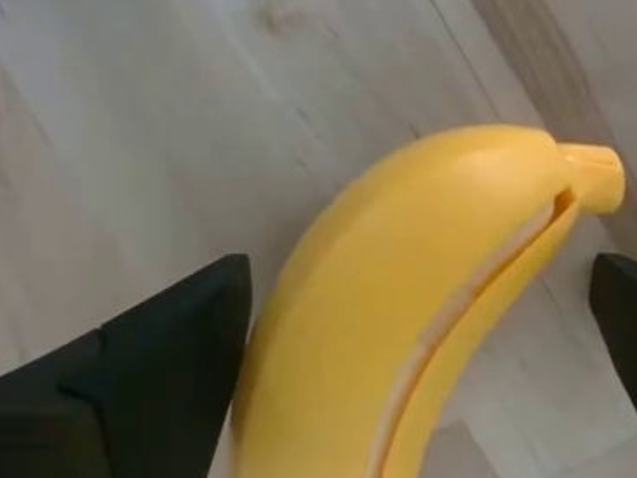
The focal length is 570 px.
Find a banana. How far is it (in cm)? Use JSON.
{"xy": [416, 259], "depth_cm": 8.2}
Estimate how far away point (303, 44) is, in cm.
10.7
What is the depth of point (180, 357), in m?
0.074
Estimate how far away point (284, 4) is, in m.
0.106
